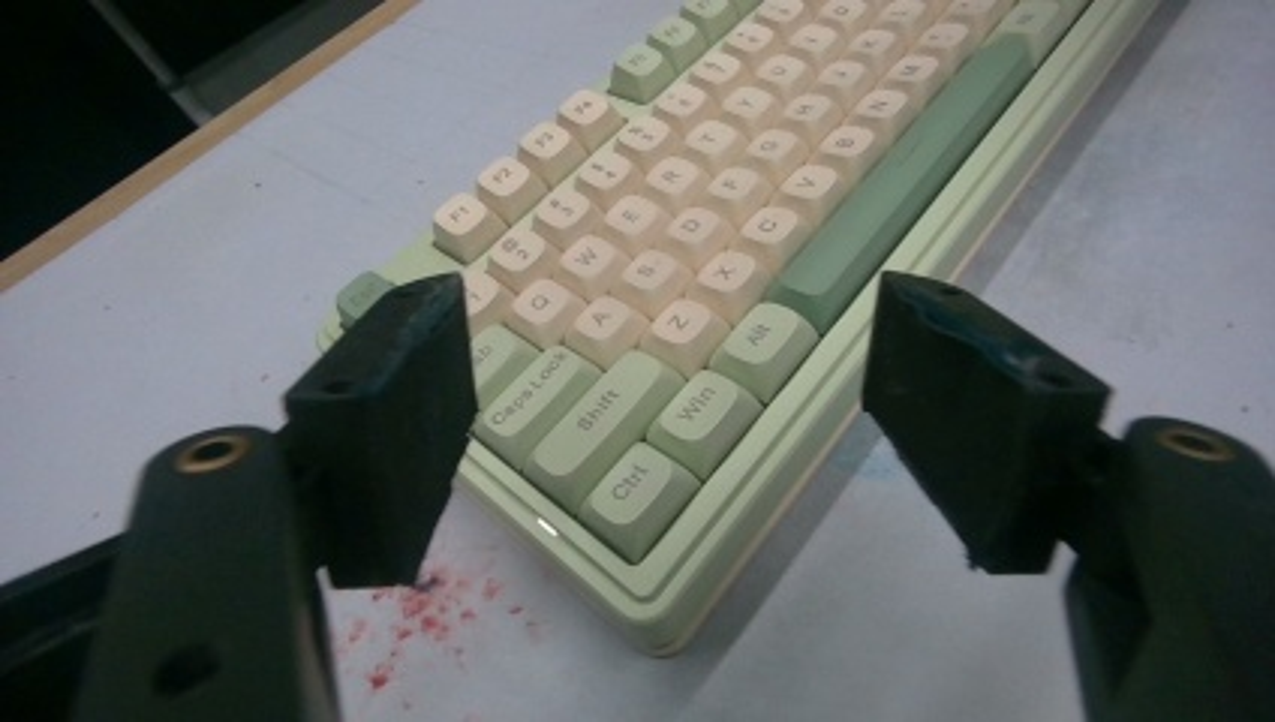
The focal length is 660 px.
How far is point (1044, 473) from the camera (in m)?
0.078
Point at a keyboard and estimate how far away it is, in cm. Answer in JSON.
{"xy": [798, 148], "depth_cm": 19.1}
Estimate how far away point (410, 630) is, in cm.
16.4
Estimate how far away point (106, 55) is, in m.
1.277
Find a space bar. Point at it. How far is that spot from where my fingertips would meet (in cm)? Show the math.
Where the fingertips would meet: pixel (667, 333), depth ≈ 10.8 cm
Space bar: pixel (816, 287), depth ≈ 15.9 cm
Forward = object depth − fingertip depth = 15.9 − 10.8 = 5.1 cm
Right of the fingertips ≈ 3.8 cm
Down from the fingertips ≈ -1.3 cm
Distance = √(forward² + right² + down²) = √(5.1² + 3.8² + (-1.3)²) = 6.5 cm
